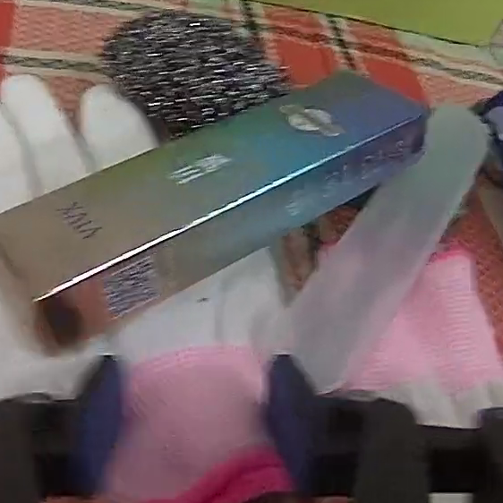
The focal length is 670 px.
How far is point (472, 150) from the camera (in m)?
0.24
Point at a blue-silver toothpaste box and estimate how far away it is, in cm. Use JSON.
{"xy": [137, 231], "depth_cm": 17.3}
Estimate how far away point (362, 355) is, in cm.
19.0
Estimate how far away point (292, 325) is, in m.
0.19
